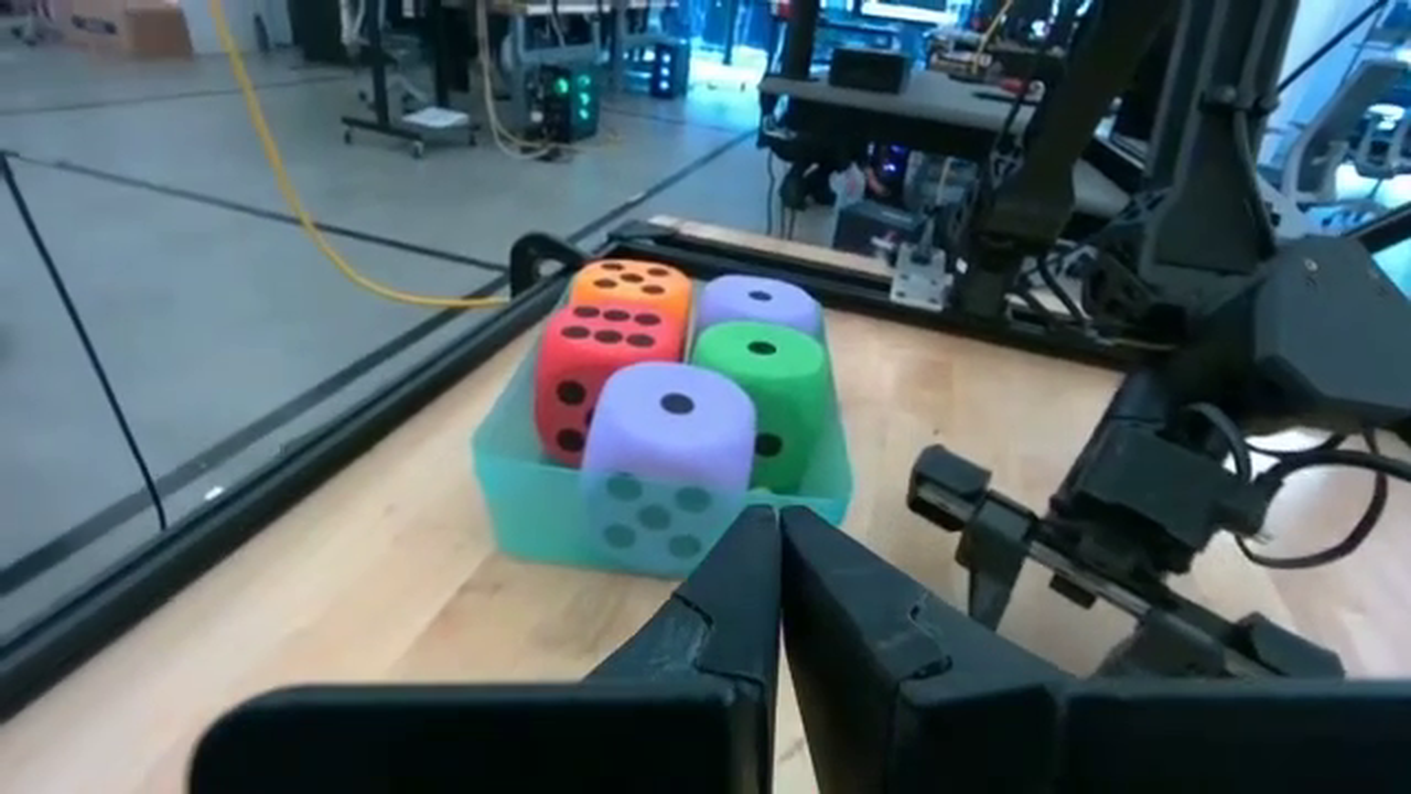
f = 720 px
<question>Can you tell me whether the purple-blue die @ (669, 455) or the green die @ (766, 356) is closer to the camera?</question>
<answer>purple-blue die</answer>
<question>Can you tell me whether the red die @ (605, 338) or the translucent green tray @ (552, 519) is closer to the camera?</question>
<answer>translucent green tray</answer>
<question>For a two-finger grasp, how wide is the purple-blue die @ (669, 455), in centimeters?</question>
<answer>7.6</answer>
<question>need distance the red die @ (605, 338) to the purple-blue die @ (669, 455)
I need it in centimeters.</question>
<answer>11.8</answer>
